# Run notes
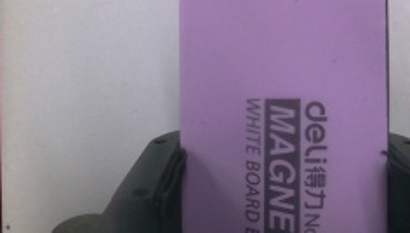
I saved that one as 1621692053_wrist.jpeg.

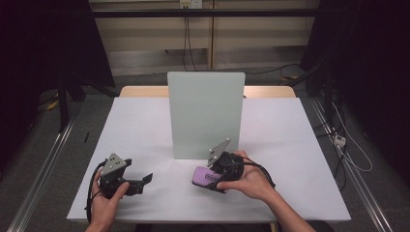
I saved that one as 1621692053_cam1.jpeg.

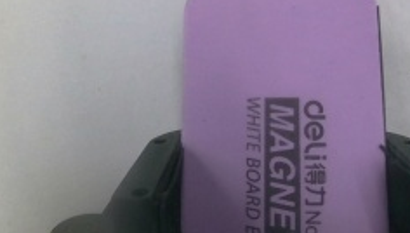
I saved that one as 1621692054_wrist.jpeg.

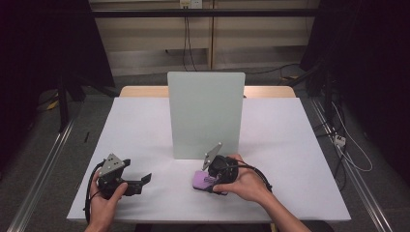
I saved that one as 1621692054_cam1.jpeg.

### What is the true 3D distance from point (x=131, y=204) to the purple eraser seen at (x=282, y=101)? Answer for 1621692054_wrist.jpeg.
approximately 3.7cm

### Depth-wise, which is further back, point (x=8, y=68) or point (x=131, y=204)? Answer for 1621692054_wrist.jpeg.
point (x=8, y=68)

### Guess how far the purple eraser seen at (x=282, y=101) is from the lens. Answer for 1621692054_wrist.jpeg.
approximately 8.0cm

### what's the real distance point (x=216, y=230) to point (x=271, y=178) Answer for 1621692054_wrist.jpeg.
approximately 1.6cm

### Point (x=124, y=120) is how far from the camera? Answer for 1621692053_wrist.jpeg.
approximately 15.9cm

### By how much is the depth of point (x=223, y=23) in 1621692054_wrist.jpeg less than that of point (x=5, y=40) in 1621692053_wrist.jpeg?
9.5cm

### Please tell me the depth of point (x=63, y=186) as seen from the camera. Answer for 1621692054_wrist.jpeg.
approximately 12.6cm

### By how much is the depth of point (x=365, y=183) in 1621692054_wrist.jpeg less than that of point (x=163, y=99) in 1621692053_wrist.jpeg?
8.4cm

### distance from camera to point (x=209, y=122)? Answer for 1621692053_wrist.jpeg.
approximately 8.2cm

